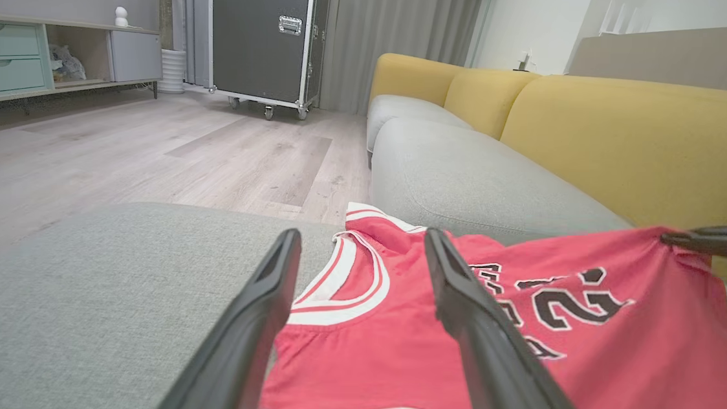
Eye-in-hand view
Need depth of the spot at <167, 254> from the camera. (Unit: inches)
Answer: 11.2in
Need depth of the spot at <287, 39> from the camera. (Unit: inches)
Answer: 88.9in
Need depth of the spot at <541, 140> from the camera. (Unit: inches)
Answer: 48.1in
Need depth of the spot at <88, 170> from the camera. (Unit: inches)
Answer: 46.9in
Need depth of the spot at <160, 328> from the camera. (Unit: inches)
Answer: 8.1in
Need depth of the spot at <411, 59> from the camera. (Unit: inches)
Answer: 102.1in
